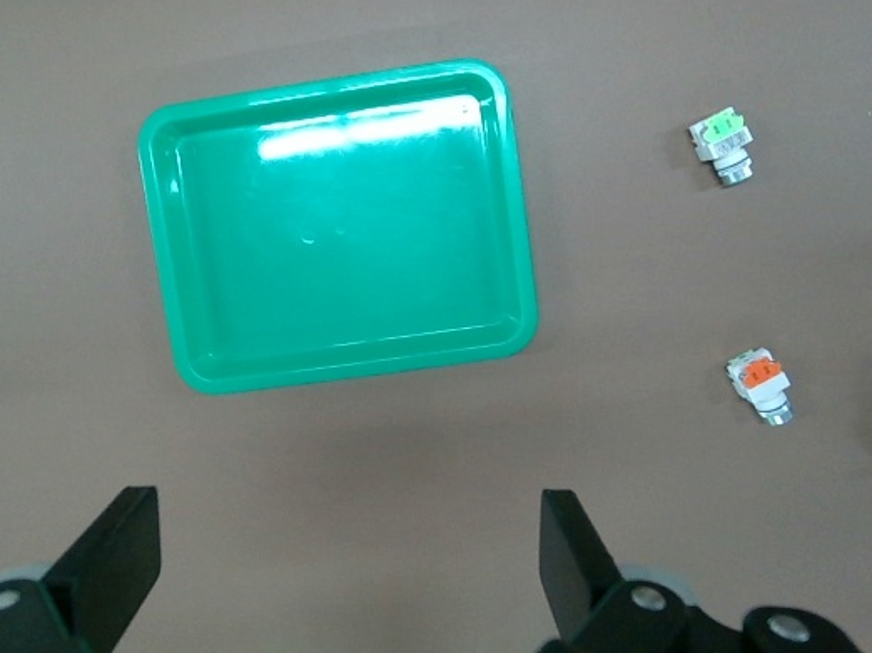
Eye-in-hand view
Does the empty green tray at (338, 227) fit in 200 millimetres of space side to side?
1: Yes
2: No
2
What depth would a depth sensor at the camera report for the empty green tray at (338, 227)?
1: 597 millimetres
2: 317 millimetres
1
